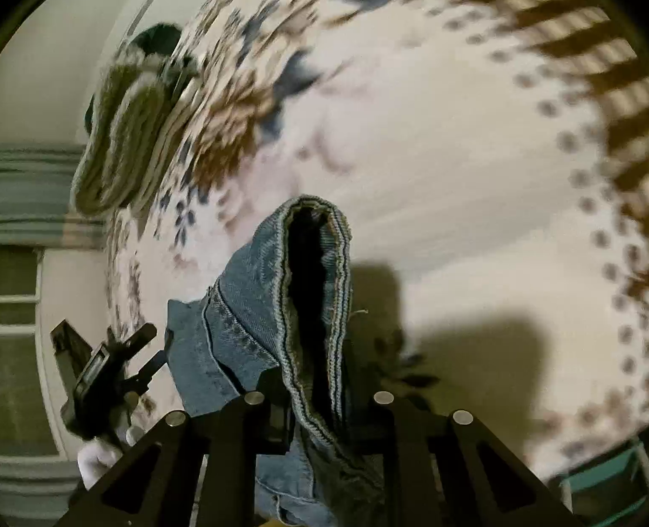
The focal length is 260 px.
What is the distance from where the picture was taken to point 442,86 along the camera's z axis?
0.400 ft

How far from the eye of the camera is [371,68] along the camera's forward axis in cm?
15.0

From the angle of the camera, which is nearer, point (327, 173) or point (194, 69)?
point (327, 173)

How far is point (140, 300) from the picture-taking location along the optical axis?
49.7 cm

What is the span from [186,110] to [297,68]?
0.266 meters

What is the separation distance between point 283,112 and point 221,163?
3.97 inches

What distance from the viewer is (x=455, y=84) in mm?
117

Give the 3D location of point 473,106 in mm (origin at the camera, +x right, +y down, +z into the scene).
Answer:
(85, -91, 113)

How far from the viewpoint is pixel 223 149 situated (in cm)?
26.0

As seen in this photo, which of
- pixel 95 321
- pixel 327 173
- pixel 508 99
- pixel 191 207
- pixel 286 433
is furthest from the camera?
pixel 95 321

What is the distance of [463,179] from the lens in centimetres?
12.0

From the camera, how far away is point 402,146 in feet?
0.461

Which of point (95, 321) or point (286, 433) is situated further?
point (95, 321)

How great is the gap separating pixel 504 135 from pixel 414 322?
0.117 metres

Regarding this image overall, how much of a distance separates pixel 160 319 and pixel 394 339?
0.415 m

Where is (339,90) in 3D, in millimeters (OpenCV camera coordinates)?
(12, -130, 167)

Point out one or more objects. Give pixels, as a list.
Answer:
- pants [252, 314]

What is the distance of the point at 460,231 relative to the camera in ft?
0.400
